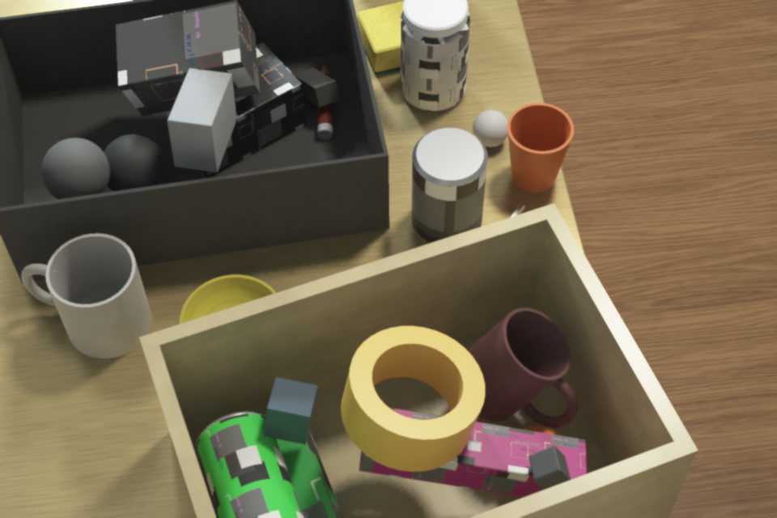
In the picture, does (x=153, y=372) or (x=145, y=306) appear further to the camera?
(x=145, y=306)

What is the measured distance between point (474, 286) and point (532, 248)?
0.209 ft

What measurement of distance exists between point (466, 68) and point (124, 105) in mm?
385

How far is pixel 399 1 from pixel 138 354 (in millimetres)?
552

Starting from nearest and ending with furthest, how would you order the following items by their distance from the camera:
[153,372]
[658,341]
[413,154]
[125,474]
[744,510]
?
[153,372] < [125,474] < [413,154] < [744,510] < [658,341]

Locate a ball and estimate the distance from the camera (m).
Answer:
(134, 163), 1.277 m

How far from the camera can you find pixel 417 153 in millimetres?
1234

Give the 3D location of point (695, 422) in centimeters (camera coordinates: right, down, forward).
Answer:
(49.8, 26.6, 204.5)

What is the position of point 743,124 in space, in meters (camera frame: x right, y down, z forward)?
(0.677, -0.257, 2.405)

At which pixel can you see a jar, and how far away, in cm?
(434, 53), 132.8 cm

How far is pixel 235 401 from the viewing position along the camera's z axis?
1.161 m

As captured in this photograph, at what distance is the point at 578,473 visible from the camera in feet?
3.454

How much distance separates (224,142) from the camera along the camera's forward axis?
1.262 meters

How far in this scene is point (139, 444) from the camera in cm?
117.9

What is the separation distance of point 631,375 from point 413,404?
0.244 metres

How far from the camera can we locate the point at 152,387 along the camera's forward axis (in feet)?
3.980

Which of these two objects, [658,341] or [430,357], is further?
[658,341]

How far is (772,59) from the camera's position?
2.501 metres

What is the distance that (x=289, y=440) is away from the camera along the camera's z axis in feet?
3.494
